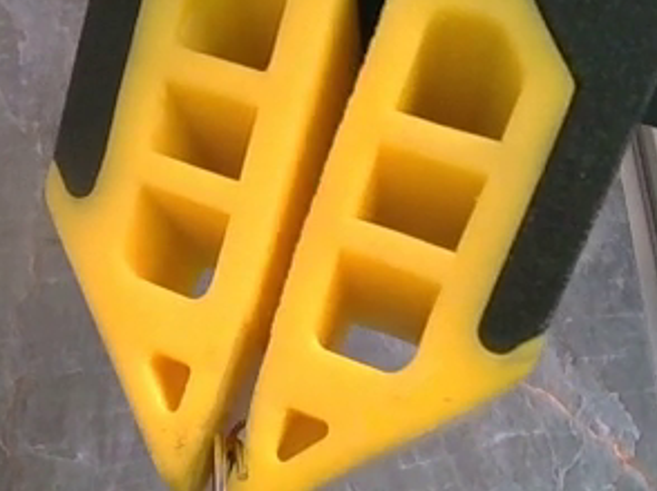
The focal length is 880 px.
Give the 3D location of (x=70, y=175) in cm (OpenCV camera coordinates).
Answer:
(-2.9, -0.8, 9.6)

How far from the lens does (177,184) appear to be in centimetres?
9.4

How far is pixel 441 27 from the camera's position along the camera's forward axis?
0.292ft

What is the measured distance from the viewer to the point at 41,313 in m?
0.313

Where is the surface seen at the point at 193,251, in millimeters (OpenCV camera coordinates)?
(-17, 1, 108)

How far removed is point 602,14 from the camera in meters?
0.084

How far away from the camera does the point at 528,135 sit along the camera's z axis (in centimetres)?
8.6

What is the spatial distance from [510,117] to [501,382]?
0.026 metres

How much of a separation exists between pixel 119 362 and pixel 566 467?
0.234 m

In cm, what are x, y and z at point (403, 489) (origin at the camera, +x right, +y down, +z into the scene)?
(2.3, 7.8, 28.4)

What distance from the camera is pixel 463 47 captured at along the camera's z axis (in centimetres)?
9.1

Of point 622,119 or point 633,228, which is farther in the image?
point 633,228

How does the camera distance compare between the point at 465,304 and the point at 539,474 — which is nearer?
the point at 465,304

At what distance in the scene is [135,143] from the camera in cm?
9.4

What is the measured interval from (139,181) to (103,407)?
0.212 metres

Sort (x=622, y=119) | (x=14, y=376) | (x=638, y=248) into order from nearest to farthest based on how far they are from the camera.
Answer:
(x=622, y=119) < (x=14, y=376) < (x=638, y=248)

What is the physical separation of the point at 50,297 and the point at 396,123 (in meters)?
0.257

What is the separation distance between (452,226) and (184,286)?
3.5cm

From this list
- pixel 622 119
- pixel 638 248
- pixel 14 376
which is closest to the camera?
pixel 622 119

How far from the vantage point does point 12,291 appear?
0.318 m

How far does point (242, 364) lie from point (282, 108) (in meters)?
0.028

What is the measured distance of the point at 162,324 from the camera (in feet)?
0.309

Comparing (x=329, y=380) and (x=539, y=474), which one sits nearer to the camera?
(x=329, y=380)
